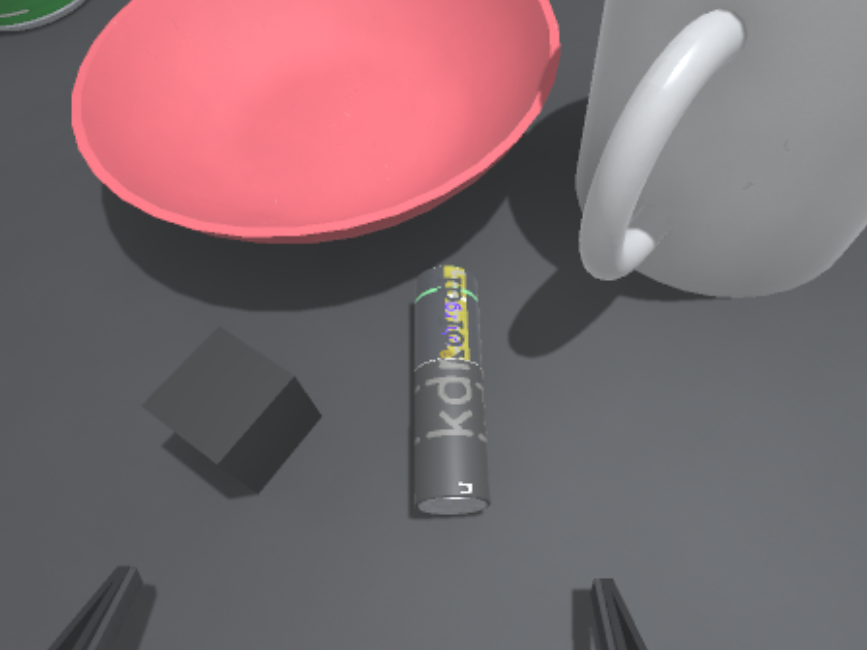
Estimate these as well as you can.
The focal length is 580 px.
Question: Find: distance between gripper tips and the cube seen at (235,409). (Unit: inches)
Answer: Looks like 1.9 in.

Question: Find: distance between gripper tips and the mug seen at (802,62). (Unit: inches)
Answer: Looks like 5.3 in.

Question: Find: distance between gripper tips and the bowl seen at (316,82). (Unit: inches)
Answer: Looks like 7.4 in.

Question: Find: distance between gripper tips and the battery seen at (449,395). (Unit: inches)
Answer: Looks like 1.8 in.

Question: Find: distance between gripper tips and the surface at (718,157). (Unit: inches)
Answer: Looks like 4.9 in.

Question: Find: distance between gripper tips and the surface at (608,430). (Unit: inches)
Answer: Looks like 2.9 in.

